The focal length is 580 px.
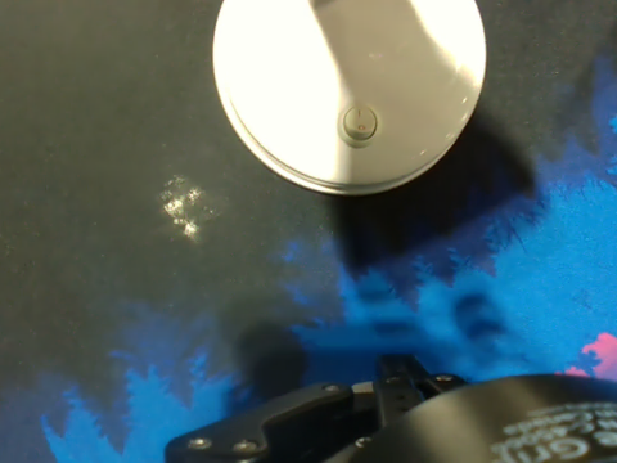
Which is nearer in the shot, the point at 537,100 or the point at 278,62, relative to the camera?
the point at 278,62

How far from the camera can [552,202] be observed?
33.4 cm

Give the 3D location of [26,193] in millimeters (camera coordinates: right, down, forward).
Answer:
(-143, -19, 294)

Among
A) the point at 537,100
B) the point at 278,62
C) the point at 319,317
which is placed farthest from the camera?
the point at 537,100

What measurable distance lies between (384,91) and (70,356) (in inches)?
8.18

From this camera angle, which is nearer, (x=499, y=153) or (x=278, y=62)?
(x=278, y=62)

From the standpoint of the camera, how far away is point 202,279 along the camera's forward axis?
0.999 ft

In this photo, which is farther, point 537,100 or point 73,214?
point 537,100

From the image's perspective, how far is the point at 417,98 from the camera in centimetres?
29.7

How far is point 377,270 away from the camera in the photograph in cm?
31.8

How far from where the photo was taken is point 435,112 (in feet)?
0.984

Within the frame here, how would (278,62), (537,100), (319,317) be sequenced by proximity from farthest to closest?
(537,100)
(319,317)
(278,62)

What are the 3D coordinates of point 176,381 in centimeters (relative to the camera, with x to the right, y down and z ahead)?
(-6.8, 7.8, 30.0)

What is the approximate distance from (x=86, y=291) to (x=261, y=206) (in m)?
0.100

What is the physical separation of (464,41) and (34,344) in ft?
0.881

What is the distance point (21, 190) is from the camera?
0.964 ft

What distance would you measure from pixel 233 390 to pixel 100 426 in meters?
0.068

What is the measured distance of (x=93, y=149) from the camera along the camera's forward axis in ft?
0.984

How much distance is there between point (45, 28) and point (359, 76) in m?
0.163

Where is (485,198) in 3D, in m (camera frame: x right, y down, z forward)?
(0.099, -0.018, 0.329)

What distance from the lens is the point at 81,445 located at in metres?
0.292

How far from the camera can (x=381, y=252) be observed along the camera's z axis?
12.55 inches

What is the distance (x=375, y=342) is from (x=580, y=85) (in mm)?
190
